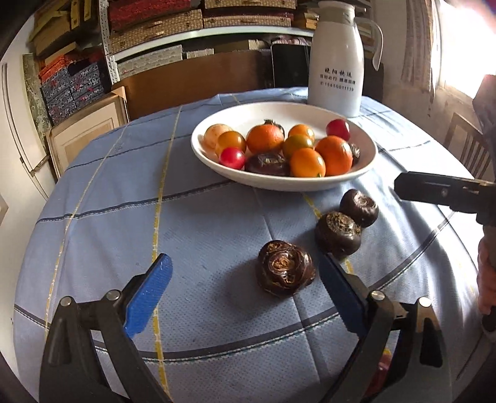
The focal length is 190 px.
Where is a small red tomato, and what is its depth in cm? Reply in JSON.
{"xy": [233, 158], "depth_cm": 19.0}
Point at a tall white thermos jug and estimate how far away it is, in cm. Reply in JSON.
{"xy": [336, 55], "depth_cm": 28.0}
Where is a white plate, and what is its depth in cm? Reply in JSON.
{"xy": [241, 118], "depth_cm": 31.7}
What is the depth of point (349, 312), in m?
0.065
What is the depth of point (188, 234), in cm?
17.2
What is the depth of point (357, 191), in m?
0.168
